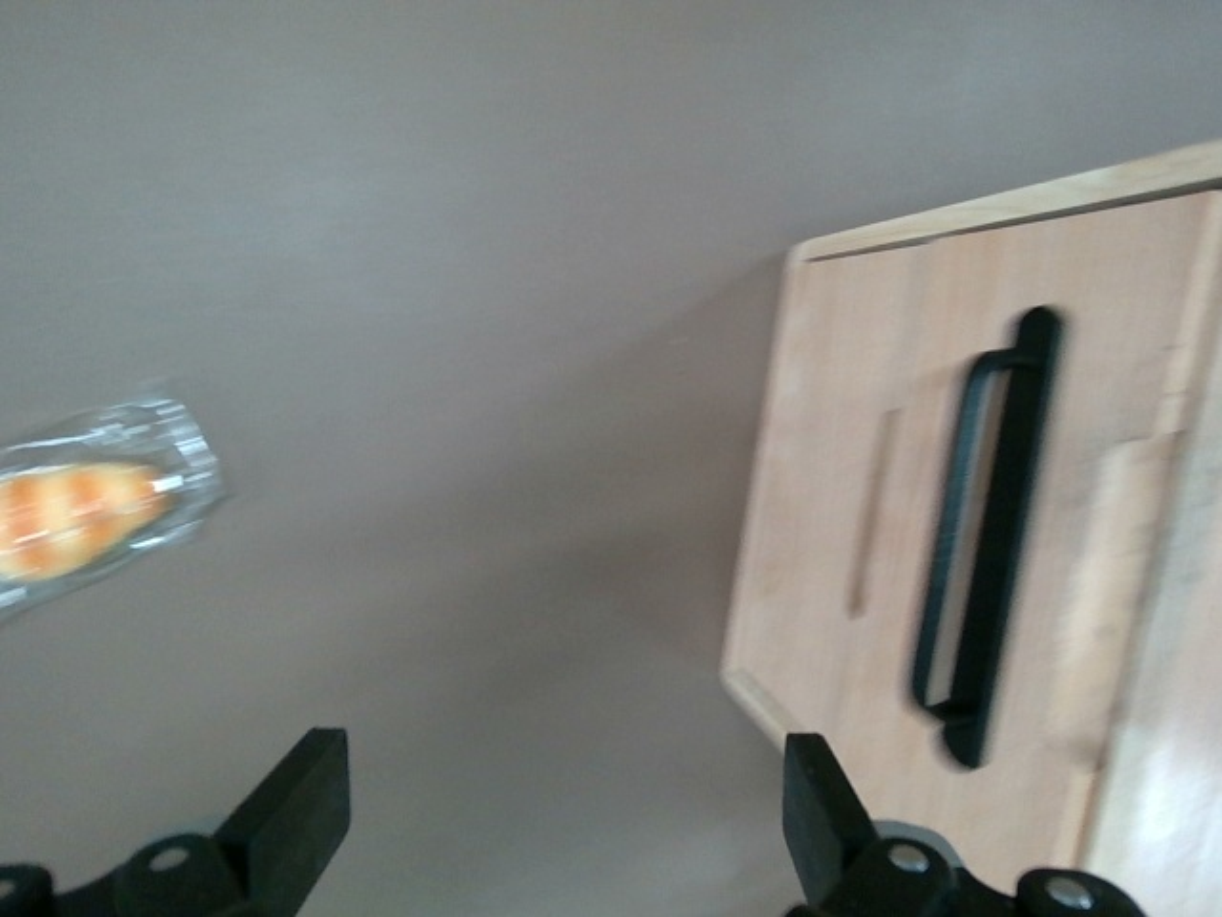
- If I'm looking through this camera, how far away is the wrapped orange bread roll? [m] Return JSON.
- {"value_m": 0.400}
